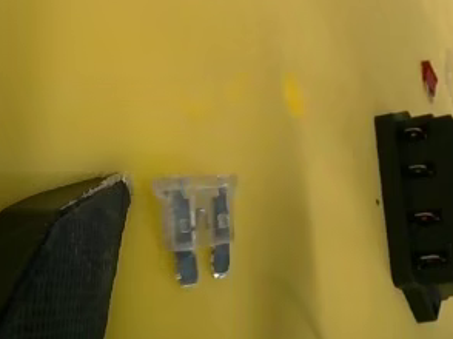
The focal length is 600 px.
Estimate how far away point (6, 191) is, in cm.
8.1
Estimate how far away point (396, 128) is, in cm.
22.4
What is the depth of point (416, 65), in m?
0.321
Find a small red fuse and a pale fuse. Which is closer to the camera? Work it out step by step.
Small red fuse: at (429, 74), depth ≈ 32.8 cm
Pale fuse: at (197, 227), depth ≈ 10.8 cm
Compare the depths: 10.8 < 32.8
Closer: pale fuse
